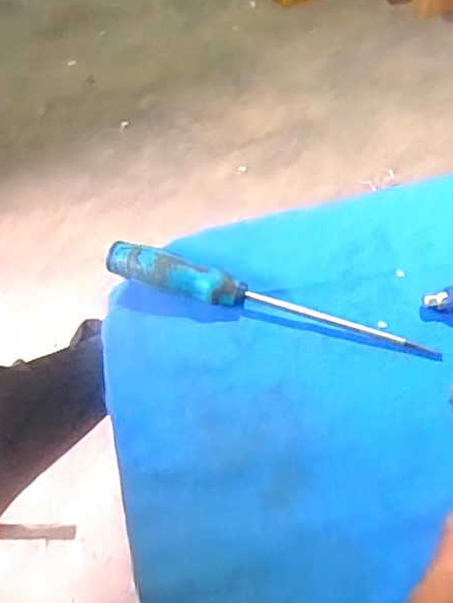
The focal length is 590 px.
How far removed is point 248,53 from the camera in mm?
1725

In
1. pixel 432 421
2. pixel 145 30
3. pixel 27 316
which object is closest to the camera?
pixel 432 421

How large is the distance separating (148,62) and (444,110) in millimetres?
839

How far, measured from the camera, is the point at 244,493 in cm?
38.6

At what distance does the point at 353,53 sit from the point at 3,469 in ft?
4.772

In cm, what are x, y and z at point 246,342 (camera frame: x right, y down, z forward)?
(1.5, 2.5, 43.6)

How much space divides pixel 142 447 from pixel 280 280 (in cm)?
15.7

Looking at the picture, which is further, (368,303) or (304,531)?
(368,303)

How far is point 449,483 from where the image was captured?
0.378 m

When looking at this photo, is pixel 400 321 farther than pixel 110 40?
No

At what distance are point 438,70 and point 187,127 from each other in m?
0.737

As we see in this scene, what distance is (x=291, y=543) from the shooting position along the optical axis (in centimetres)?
36.9

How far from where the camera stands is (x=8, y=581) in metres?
0.924

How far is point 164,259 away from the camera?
1.446 feet

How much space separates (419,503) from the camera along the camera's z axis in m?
0.374

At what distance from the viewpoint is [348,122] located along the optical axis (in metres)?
1.428

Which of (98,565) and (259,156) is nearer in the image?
(98,565)

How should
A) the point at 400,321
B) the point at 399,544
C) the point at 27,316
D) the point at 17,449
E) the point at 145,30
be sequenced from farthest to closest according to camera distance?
the point at 145,30
the point at 27,316
the point at 17,449
the point at 400,321
the point at 399,544

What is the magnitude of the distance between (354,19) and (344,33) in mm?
76

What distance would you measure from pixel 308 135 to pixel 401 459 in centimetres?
116.0

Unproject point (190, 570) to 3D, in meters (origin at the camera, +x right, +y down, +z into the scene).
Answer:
(-0.020, 0.146, 0.363)

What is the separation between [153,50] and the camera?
1601 mm

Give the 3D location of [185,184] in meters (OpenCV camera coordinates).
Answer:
(-0.095, -0.289, 1.373)
